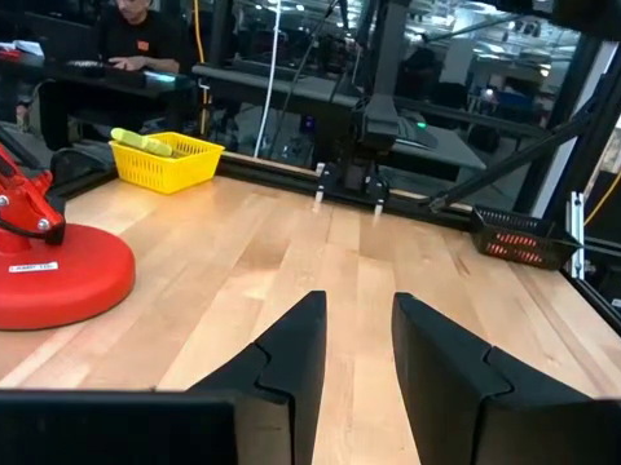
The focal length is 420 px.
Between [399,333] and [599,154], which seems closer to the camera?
[399,333]

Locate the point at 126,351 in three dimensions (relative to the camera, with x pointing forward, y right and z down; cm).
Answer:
(31.9, -14.0, 9.1)

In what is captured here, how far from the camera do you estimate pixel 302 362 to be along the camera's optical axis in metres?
0.067

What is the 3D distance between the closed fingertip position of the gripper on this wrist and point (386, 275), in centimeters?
42.6

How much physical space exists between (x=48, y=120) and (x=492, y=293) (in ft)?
9.574

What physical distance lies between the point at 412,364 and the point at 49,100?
3.048 m

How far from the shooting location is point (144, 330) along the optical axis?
13.62 inches

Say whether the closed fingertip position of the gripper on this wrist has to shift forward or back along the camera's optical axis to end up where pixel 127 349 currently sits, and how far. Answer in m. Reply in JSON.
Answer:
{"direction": "forward", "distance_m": 0.213}

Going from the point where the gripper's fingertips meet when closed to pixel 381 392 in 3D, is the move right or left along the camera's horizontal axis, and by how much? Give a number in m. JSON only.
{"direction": "right", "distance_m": 0.045}

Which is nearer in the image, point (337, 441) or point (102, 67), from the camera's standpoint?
point (337, 441)

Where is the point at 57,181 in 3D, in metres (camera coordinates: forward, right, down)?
(0.591, -0.354, -0.072)

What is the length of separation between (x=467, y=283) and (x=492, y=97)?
11.564 feet

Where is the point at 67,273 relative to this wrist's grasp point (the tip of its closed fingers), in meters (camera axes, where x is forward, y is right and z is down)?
(0.242, -0.215, 0.014)

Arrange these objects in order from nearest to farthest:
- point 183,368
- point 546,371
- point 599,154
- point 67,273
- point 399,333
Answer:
point 399,333 < point 183,368 < point 67,273 < point 546,371 < point 599,154

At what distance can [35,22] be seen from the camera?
2.201m

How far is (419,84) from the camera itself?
12.204 feet

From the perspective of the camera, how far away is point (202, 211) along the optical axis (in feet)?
1.965

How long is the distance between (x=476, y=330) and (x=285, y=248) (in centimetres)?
24.7

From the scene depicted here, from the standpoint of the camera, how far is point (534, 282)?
0.597 metres

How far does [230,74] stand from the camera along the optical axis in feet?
3.590

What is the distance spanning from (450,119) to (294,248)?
3.545 m

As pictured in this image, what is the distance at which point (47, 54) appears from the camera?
7.173 ft

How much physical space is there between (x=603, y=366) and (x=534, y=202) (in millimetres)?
3439

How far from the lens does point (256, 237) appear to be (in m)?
0.553

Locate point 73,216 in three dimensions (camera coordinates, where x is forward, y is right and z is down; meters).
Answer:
(0.503, -0.283, -0.019)

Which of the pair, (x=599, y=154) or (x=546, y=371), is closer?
(x=546, y=371)

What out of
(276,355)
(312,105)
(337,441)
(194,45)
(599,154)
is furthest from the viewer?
(194,45)
